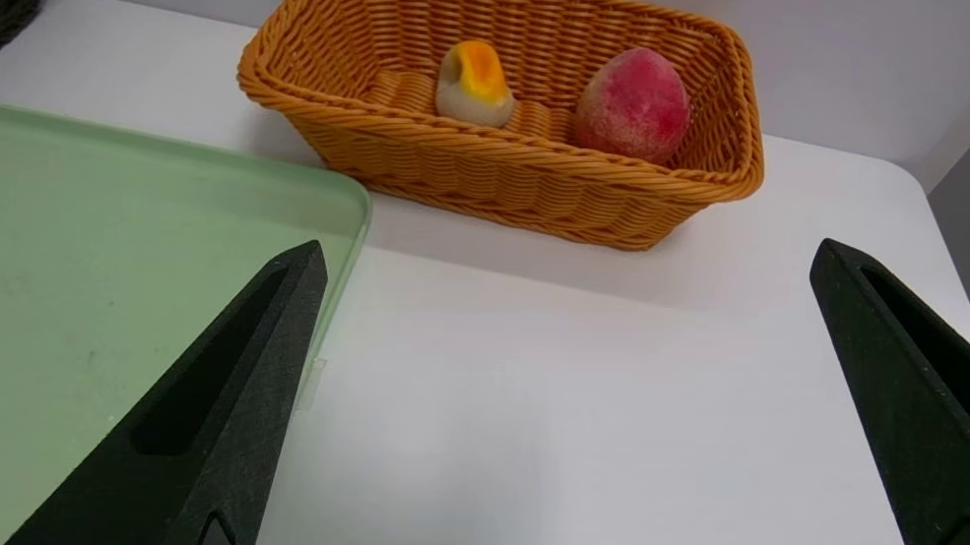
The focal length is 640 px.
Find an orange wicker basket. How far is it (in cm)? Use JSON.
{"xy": [351, 44], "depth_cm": 45.1}
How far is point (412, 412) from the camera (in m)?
0.321
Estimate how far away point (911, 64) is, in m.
0.469
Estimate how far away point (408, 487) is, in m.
0.297
